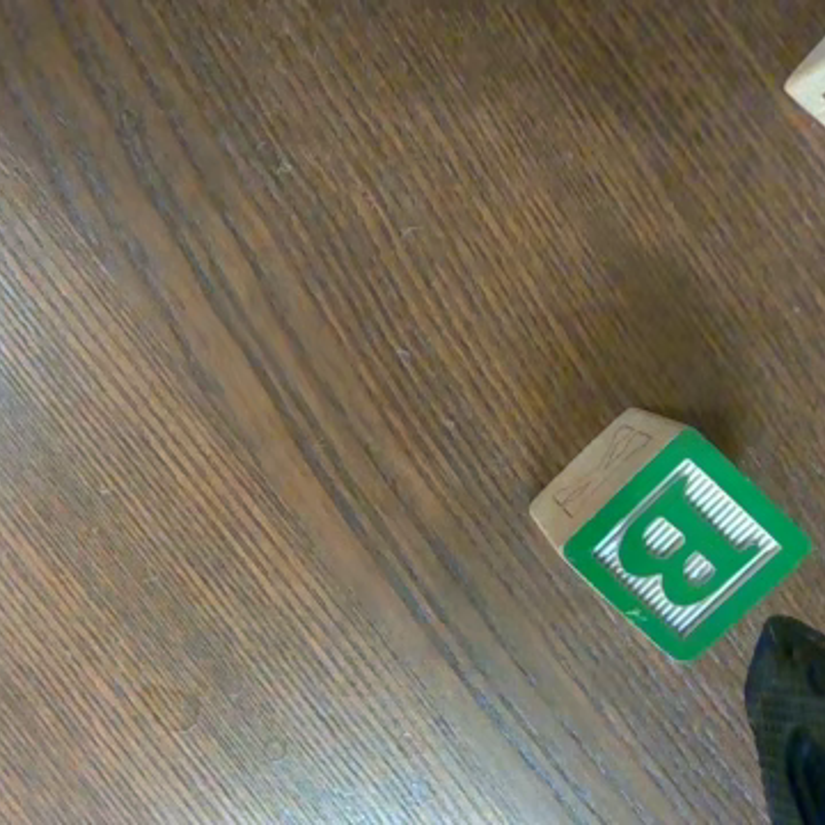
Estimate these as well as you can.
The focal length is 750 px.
Q1. Distance the end effector must still advance to come level with the block at (658, 519)?
A1. 0.061 meters

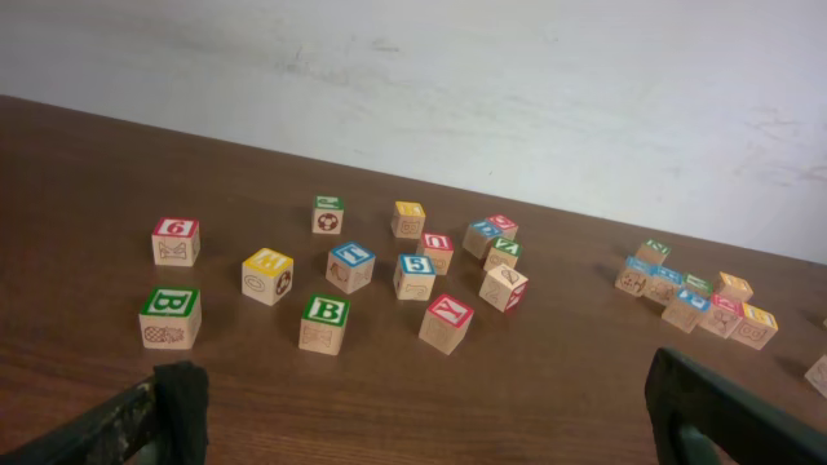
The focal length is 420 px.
Q2. Distance the end effector must still advance to come level with the yellow block at (268, 262)?
A2. 0.225 meters

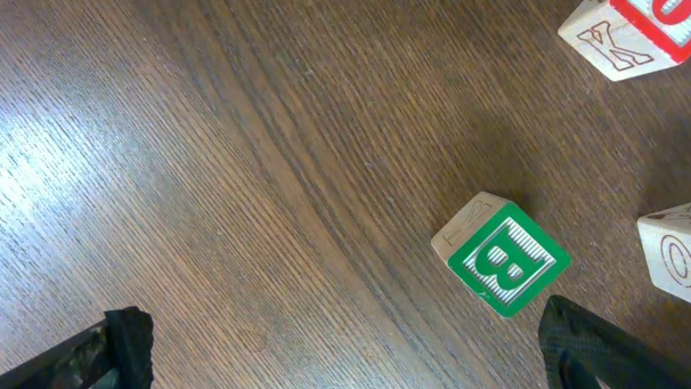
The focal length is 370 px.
Q3. Distance the end effector must still advance to come level with the block at (632, 27)?
A3. 0.059 meters

